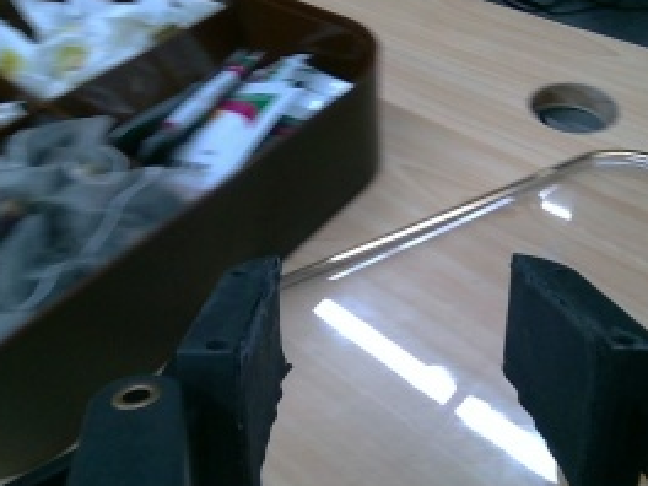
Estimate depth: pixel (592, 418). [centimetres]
6.7
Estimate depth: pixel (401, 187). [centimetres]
27.5
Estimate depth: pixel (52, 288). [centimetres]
19.0
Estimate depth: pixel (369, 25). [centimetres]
39.0
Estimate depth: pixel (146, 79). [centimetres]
29.5
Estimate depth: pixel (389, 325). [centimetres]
22.1
